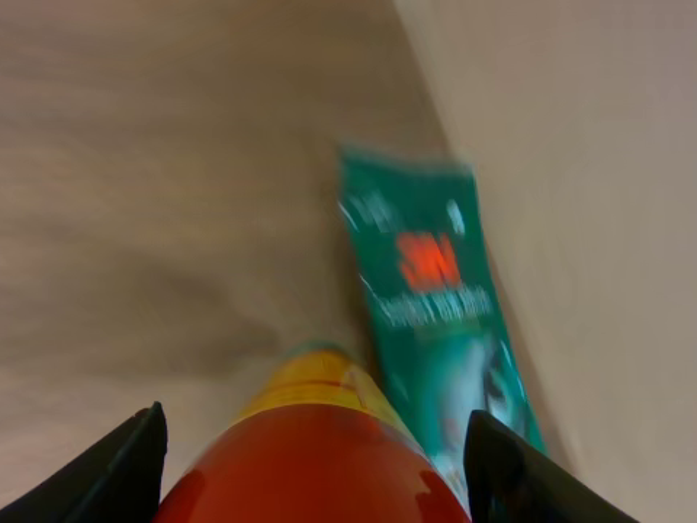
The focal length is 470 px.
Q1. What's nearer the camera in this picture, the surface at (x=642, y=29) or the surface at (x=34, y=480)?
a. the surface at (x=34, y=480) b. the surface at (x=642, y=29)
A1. a.

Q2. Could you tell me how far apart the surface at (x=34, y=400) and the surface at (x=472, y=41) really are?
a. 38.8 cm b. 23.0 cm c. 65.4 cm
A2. a.

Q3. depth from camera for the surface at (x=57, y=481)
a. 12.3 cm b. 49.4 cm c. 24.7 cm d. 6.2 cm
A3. d.

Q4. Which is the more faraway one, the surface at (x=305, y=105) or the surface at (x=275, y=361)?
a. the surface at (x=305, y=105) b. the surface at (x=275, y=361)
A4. a.

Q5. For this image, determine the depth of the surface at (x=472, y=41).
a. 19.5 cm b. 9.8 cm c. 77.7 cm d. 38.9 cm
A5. d.

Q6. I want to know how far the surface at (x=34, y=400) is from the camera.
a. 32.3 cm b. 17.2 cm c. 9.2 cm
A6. b.

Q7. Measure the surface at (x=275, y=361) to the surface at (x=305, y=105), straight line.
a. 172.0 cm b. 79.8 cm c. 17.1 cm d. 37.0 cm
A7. c.

